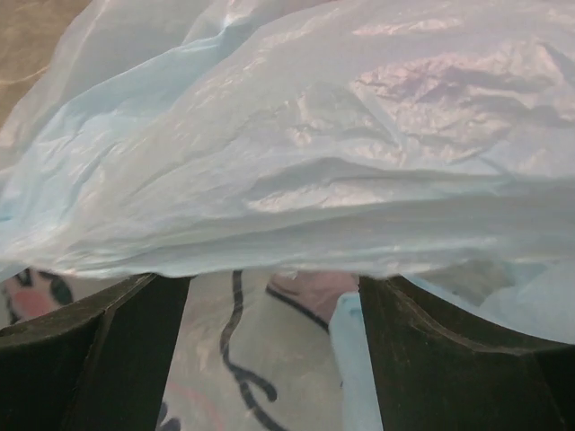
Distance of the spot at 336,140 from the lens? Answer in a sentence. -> The camera sees the spot at 336,140 at a depth of 12.4 cm.
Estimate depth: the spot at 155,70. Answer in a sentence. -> The distance from the camera to the spot at 155,70 is 14.7 cm.
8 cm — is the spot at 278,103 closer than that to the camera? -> nope
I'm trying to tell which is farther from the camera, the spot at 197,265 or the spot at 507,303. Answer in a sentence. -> Comparing the spot at 197,265 with the spot at 507,303, the object at greater depth is the spot at 507,303.
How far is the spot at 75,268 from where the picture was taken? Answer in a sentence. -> The scene depth at the spot at 75,268 is 12.2 cm.
